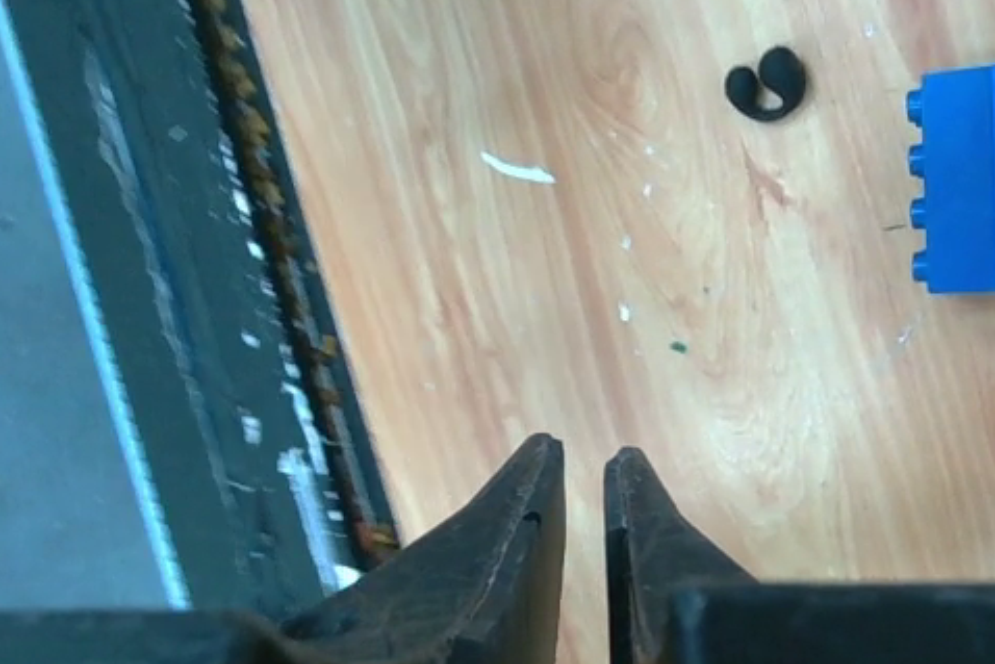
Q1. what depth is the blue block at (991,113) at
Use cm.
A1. 25.0 cm

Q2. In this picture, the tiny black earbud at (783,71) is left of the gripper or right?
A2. right

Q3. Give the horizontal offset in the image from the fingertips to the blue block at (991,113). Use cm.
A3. right 11.1 cm

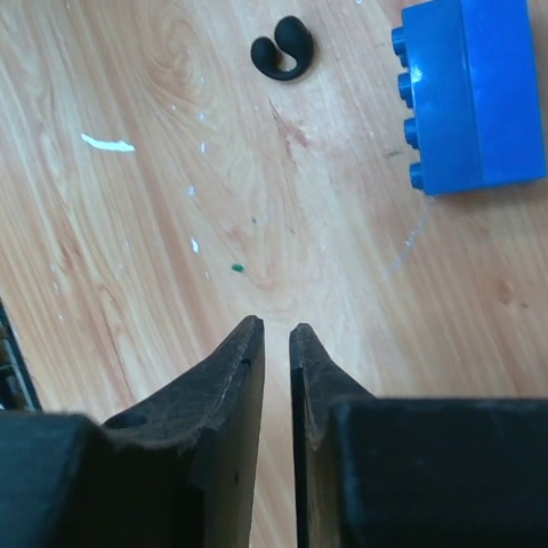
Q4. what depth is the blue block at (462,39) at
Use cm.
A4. 15.9 cm

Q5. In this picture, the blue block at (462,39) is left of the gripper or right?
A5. right

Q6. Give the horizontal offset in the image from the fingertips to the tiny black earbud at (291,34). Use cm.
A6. right 0.4 cm

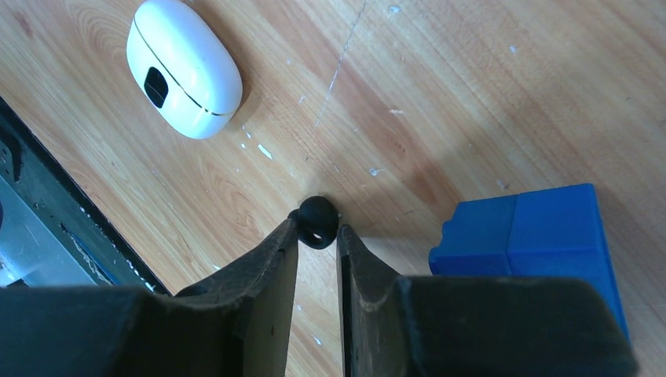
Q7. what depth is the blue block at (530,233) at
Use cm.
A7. 8.5 cm

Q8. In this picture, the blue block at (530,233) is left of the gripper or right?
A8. right

